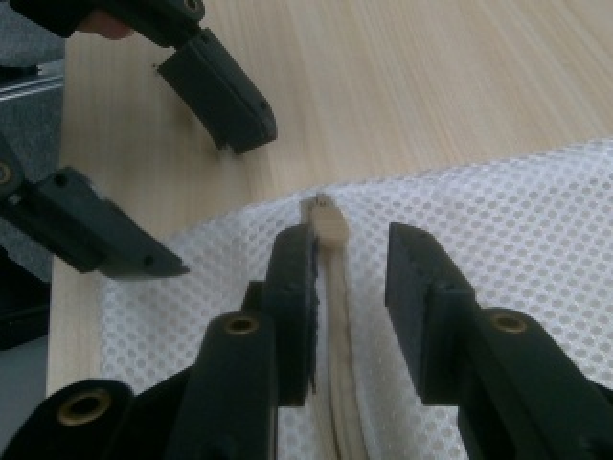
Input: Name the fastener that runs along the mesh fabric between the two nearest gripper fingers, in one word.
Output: zipper
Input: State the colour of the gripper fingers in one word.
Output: black
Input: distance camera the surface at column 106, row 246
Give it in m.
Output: 0.096 m
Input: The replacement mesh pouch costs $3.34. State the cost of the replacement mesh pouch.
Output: $3.34
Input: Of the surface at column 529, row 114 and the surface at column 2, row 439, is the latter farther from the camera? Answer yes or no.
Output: Yes
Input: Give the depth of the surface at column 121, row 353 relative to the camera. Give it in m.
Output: 0.130 m
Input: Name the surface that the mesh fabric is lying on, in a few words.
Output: a light wooden table
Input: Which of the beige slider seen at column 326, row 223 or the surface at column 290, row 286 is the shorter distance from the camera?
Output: The surface at column 290, row 286
